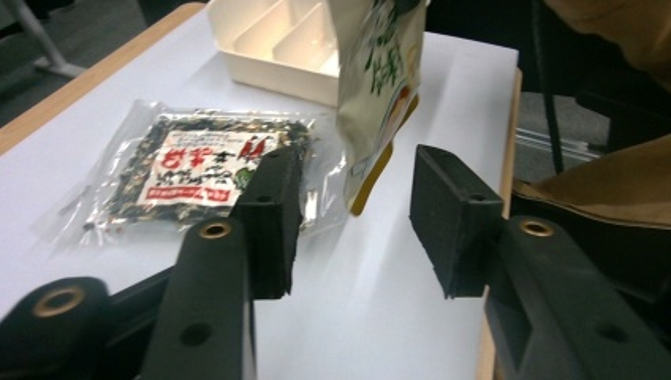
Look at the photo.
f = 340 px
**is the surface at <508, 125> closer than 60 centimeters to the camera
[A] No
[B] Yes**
B

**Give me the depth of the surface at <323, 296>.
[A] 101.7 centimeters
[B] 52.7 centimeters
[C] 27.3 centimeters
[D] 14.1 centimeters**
C

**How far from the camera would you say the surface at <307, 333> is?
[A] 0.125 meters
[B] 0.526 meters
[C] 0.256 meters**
C

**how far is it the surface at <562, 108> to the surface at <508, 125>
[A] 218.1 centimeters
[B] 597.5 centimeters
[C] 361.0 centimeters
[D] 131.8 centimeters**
D

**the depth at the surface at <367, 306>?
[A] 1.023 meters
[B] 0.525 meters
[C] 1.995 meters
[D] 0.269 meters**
D

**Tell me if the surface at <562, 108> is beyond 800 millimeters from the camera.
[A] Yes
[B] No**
A

